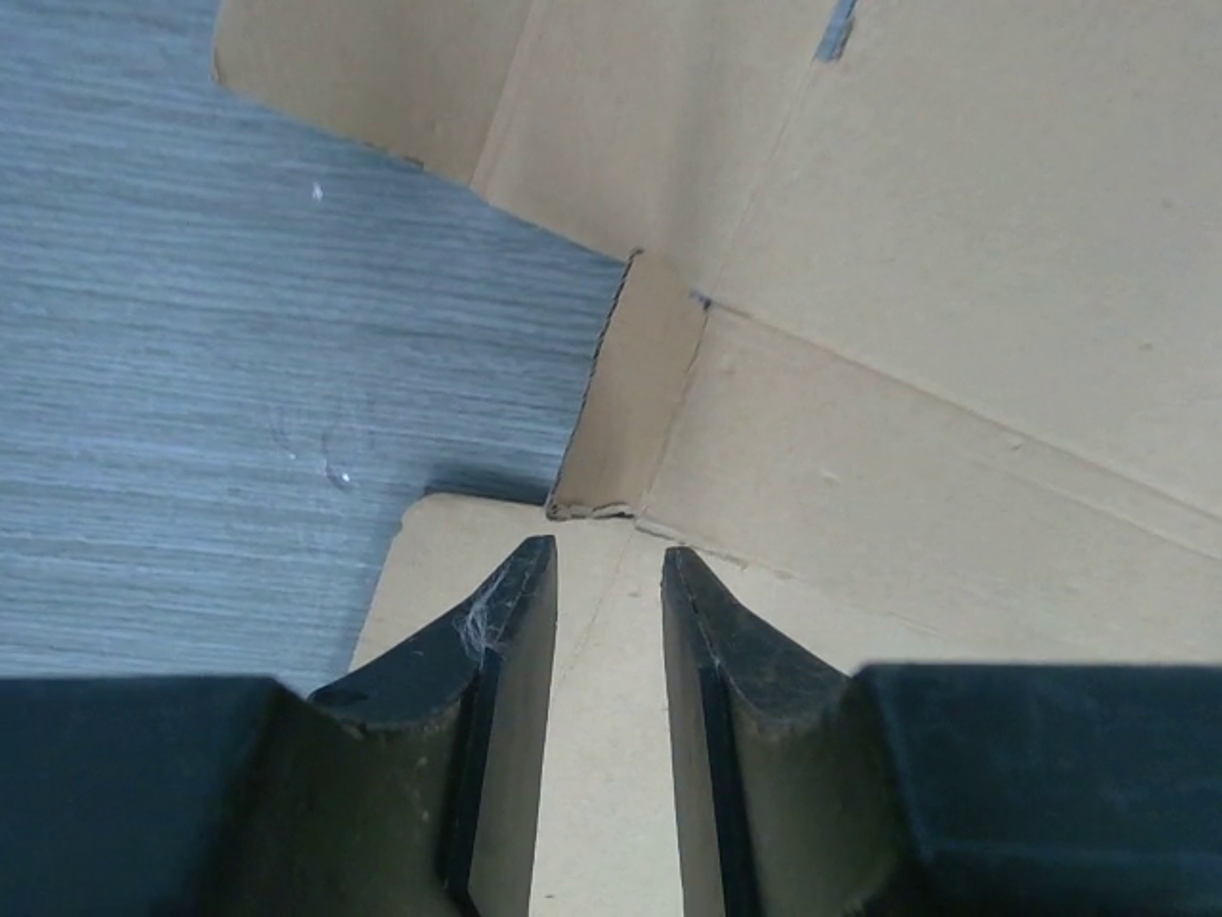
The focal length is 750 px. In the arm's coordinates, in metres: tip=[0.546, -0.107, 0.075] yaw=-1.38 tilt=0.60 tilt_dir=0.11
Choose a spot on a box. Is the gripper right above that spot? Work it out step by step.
Box: at (936, 415)
Going straight down, the gripper lands at: (593, 482)
Gap right in the picture ≈ 0.092 m
Gap up in the picture ≈ 0.015 m
Picture right, in the arm's axes = (cos(yaw), sin(yaw)) = (cos(-1.38), sin(-1.38)) = (0.190, -0.982)
Picture up, in the arm's axes = (-sin(yaw), cos(yaw)) = (0.982, 0.190)
Move = gap right × picture right + gap up × picture up = 0.092 × (0.190, -0.982) + 0.015 × (0.982, 0.190) = (0.032, -0.087) m
Target = tip + move = (0.546, -0.107) + (0.032, -0.087) = (0.578, -0.194) m
Length of the move = √(0.032² + (-0.087)²) = 0.093 m
Lined up (within 0.02 m)? 0.093 ≥ 0.02, so no
